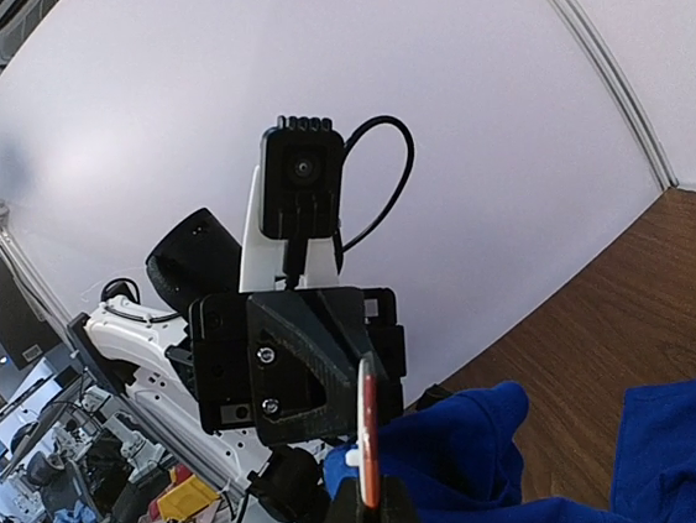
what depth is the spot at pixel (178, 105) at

0.572m

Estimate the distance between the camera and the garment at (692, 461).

0.234m

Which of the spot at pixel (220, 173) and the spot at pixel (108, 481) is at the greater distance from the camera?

the spot at pixel (108, 481)

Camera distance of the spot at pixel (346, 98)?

0.575m

